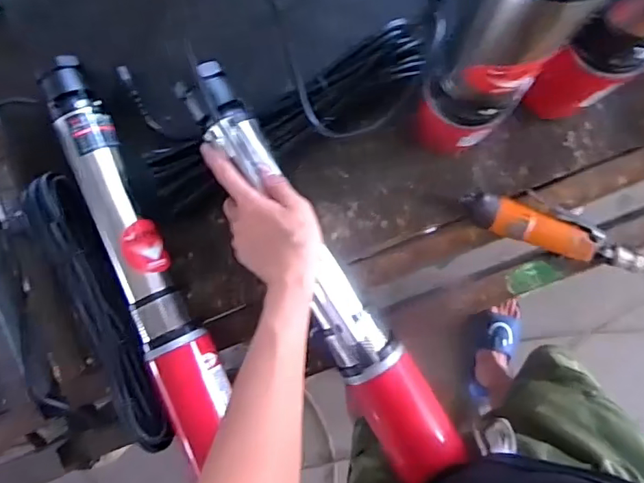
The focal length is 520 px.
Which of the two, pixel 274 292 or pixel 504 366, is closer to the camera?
pixel 274 292

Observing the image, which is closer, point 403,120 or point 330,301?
point 330,301

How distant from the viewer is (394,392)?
1.845 feet

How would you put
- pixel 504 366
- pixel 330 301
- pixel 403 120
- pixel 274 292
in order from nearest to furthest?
1. pixel 274 292
2. pixel 330 301
3. pixel 403 120
4. pixel 504 366

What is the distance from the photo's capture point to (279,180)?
51.5 centimetres

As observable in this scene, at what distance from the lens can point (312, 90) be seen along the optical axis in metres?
0.57

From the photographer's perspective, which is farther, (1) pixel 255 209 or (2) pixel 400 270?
(2) pixel 400 270

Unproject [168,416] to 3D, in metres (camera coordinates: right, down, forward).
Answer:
(-0.170, 0.193, 0.587)

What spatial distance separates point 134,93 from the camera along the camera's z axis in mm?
633

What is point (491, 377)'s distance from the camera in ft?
4.25

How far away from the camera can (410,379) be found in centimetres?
57.6

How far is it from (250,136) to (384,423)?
0.34 meters

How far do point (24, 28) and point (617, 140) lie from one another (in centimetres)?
73.5

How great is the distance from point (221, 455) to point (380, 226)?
315 millimetres

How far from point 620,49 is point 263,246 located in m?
0.34

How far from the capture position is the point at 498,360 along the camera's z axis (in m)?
1.33

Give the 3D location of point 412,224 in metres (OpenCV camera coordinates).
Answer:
(0.106, -0.021, 0.611)

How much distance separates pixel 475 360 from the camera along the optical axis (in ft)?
4.46

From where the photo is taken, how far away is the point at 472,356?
4.481 feet

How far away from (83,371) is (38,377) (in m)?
0.06

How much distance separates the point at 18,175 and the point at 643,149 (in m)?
0.76

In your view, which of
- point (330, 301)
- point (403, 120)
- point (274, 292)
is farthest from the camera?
point (403, 120)

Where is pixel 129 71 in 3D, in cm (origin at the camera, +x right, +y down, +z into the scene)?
(-23.8, -21.1, 63.0)
